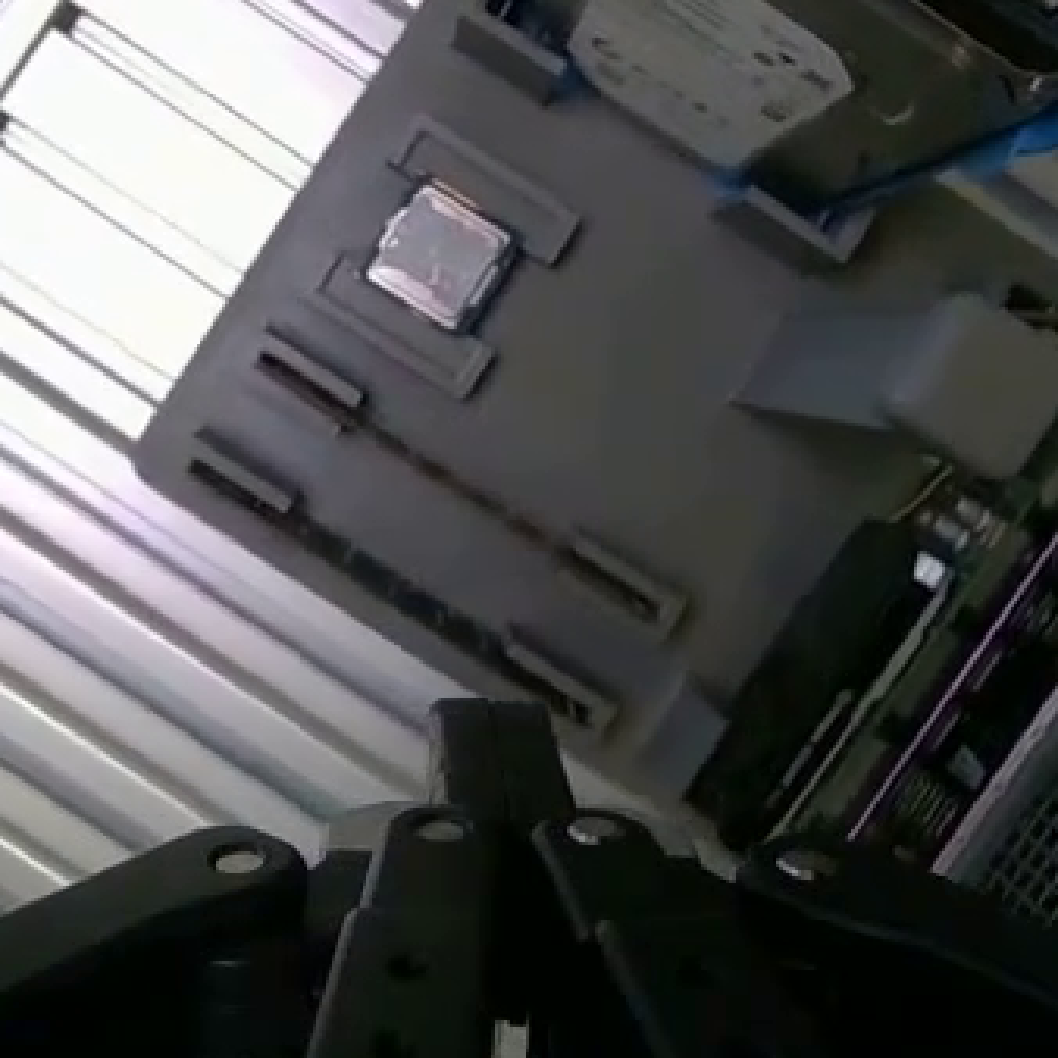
Q1. With the gripper opened to 8.1 cm, will the small square silver processor chip at (x=439, y=258) fit between the fingers?
A1. yes

Q2. How far does the camera sit from the small square silver processor chip at (x=439, y=258)?
A2. 35.7 cm

